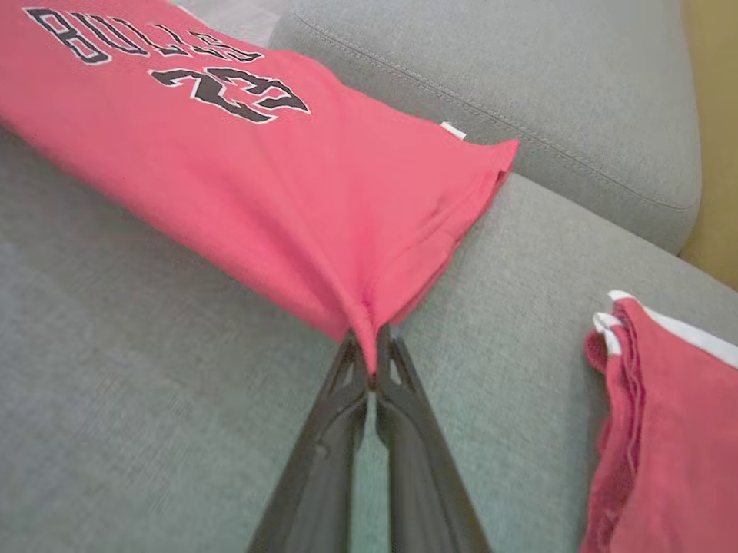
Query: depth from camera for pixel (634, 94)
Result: Roughly 47 centimeters
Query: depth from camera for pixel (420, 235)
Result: Roughly 17 centimeters
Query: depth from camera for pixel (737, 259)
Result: Roughly 41 centimeters
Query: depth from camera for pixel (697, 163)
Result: Roughly 46 centimeters
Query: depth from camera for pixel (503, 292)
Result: Roughly 22 centimeters
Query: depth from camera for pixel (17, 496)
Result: Roughly 12 centimeters
